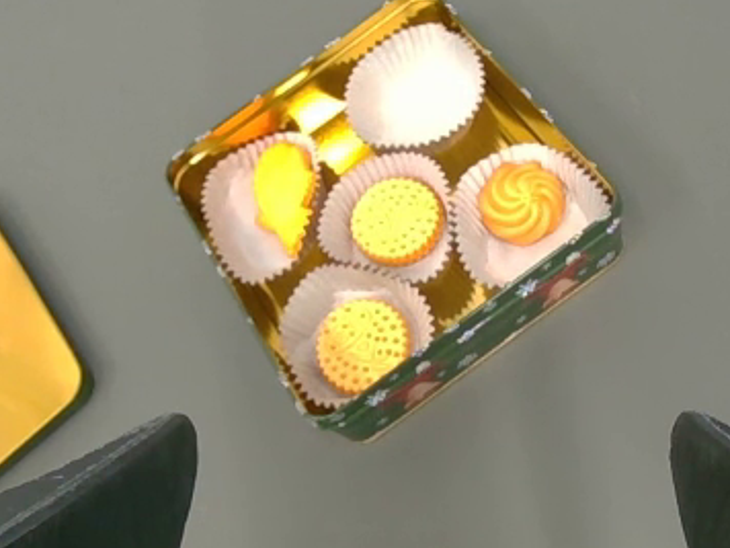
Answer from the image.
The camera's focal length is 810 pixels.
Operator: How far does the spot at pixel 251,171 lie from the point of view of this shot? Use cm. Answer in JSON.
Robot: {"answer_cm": 45.2}
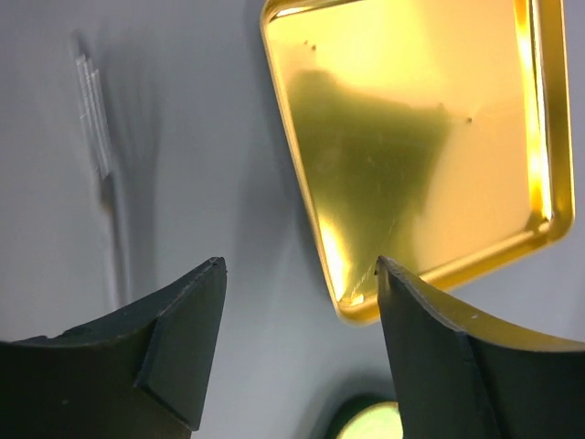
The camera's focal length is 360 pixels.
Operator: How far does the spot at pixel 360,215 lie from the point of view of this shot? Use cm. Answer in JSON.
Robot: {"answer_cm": 20.5}
